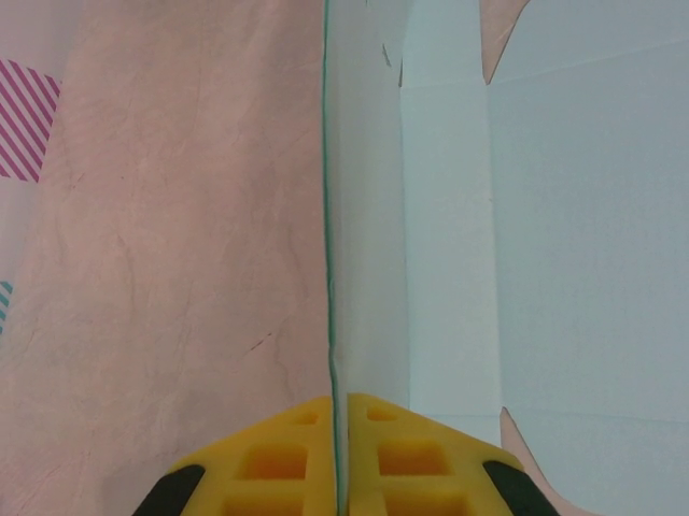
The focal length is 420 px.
Query: Is it pixel (17, 254) or pixel (595, 166) that's farther from the camera?
Result: pixel (17, 254)
Query: distance camera pixel (577, 389)
Answer in mm. Number only.
Result: 166
Query: Camera-to-blank at (571, 215) range (mm)? Number only.
Result: 170
Query: i need the depth for pixel (595, 484)
Answer in mm. Number only.
Result: 161
Query: What distance is pixel (29, 418) from the camera at (mm)? Number only.
Result: 334
Query: Estimate how far from the lens pixel (332, 449) is. Answer in mm. Number only.
Result: 68
